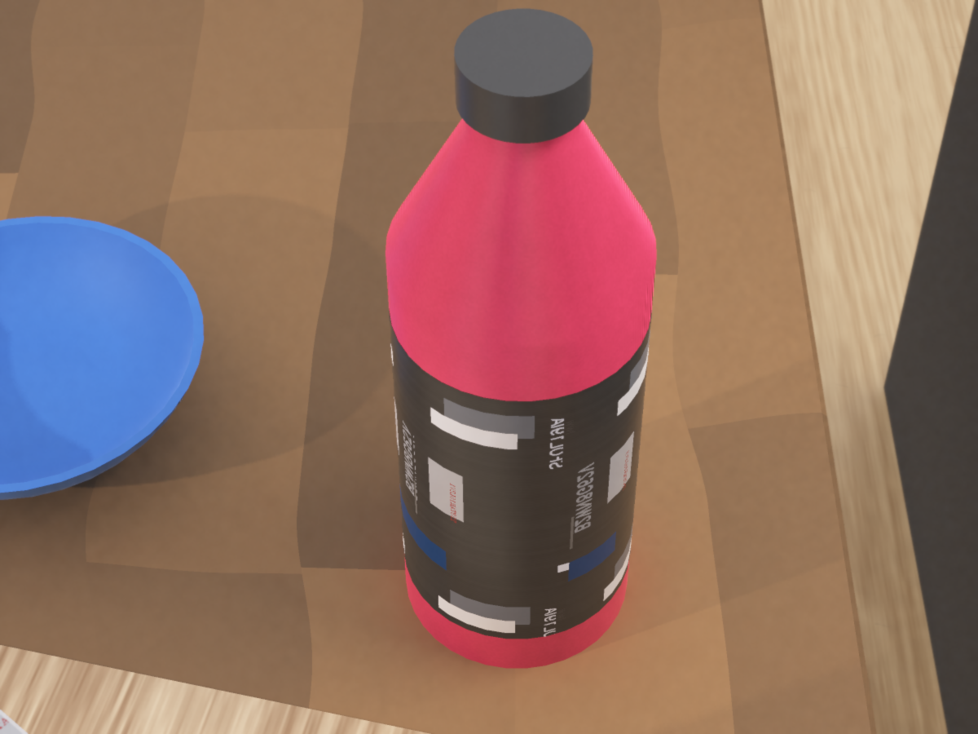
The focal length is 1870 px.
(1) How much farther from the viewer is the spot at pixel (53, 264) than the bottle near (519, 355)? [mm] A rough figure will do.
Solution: 182 millimetres
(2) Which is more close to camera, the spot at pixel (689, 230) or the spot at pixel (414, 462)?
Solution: The spot at pixel (414, 462)
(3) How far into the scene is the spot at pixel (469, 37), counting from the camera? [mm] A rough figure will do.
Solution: 406 millimetres
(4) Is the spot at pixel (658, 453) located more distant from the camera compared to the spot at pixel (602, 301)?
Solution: Yes
